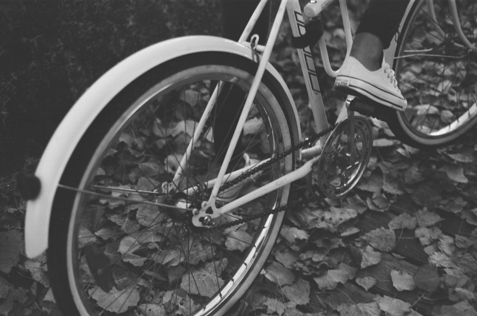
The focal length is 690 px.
Query: distance camera the bicycle chain located at (262, 168)
(in m) Digits only.
Result: 1.47
Query: How far does the camera sit from the sneaker located at (370, 84)? (in m) Digits only.
Result: 1.48
Query: how far away is the fallen leaf located at (204, 279) from the camera in this shot
(in m) Digits only.
Result: 1.56
Query: What is the depth value of the chainring located at (345, 156)? (in m) Digits only.
Result: 1.62
Query: What's the depth of the shoe sole located at (364, 91) in this frame? (in m) Digits only.
Result: 1.47
Query: What's the camera's distance to the spot at (466, 246)? (in m) Digits only.
Result: 1.70
Query: How far does the spot at (342, 237) lie from the point of view of this shot? (in m) Digits only.
Result: 1.72
Query: Guess how far the spot at (202, 152) is from the lens. (in m) Digits only.
Result: 1.94
